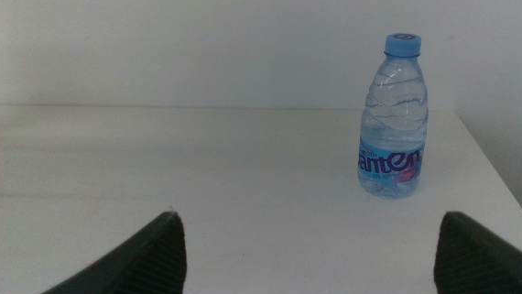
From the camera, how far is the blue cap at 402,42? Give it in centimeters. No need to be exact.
38
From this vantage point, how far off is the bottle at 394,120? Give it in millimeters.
405
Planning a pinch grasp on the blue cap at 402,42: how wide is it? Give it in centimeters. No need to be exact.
3
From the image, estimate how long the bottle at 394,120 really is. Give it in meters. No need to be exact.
0.17
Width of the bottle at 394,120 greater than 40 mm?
yes
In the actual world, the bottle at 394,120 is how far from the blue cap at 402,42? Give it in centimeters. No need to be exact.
8
